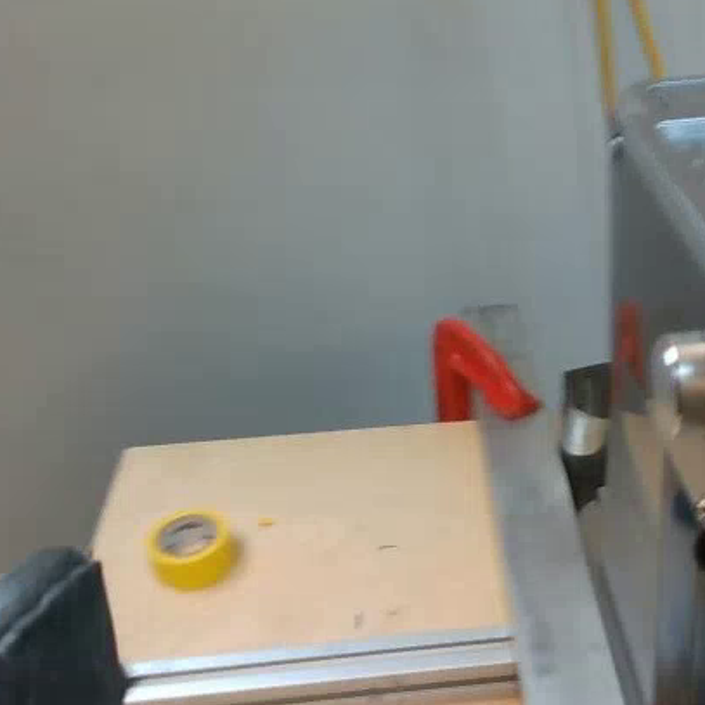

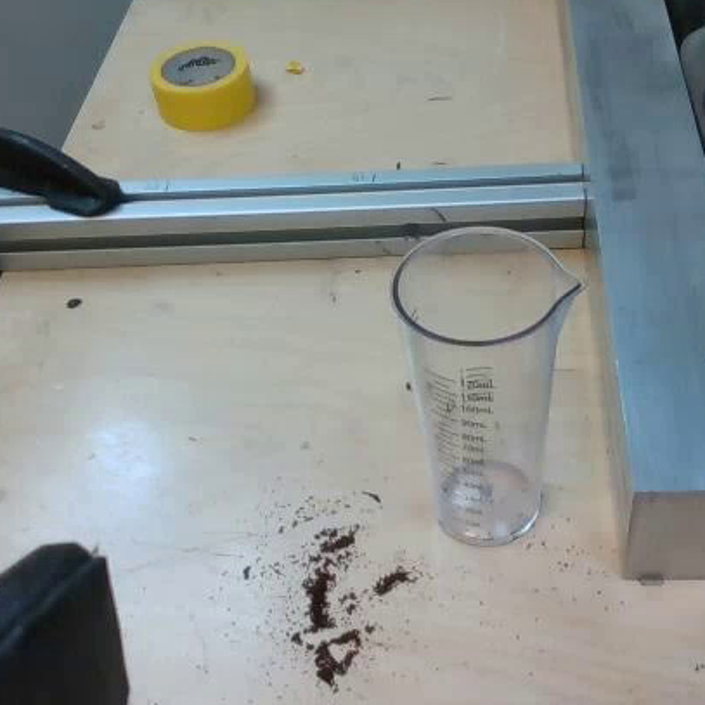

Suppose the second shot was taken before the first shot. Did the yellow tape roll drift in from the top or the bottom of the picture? the top
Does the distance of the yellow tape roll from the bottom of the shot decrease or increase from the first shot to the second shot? increase
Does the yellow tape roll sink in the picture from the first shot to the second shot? no
